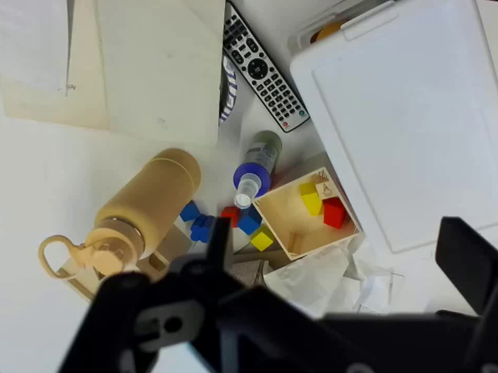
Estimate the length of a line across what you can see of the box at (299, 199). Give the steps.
True size ~ 14.4 cm
Edges: (286, 172), (322, 247)
Size in the image = sqrt((322 - 286)**2 + (247 - 172)**2) = 83 px
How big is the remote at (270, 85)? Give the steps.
True size ~ 18.2 cm
Edges: (224, 21), (299, 125)
Size in the image = sqrt((299 - 224)**2 + (125 - 21)**2) = 128 px
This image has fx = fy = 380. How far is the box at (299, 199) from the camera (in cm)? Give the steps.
Distance from the camera = focal length * true size / size in the image = 380 * 14.4 / 83 = 65.9 cm
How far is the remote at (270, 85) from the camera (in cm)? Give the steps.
Distance from the camera = focal length * true size / size in the image = 380 * 18.2 / 128 = 54.0 cm
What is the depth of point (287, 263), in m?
0.705
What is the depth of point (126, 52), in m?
0.555
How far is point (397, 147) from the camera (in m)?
0.496
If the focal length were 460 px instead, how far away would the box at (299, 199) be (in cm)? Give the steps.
Distance from the camera = focal length * true size / size in the image = 460 * 14.4 / 83 = 79.8 cm
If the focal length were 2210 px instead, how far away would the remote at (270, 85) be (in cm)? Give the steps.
Distance from the camera = focal length * true size / size in the image = 2210 * 18.2 / 128 = 314.2 cm
